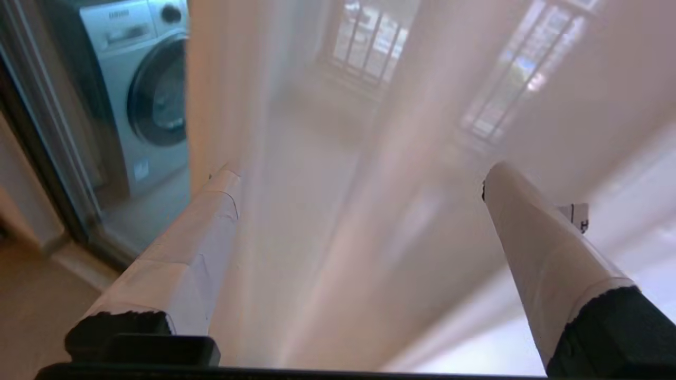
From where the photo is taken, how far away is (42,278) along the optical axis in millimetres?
1181

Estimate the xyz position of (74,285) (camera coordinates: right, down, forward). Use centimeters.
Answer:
(-94.5, 33.2, 118.9)

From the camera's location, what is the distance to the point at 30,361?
101.9 centimetres

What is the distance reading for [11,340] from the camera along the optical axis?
1044 millimetres

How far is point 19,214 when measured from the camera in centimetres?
106.2

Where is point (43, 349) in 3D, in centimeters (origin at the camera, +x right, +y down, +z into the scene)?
(-92.6, 49.1, 104.5)

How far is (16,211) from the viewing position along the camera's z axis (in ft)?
3.453

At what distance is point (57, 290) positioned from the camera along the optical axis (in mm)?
1166

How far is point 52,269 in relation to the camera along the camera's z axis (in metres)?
1.210

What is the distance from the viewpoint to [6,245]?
4.025 feet

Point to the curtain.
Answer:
(338, 222)
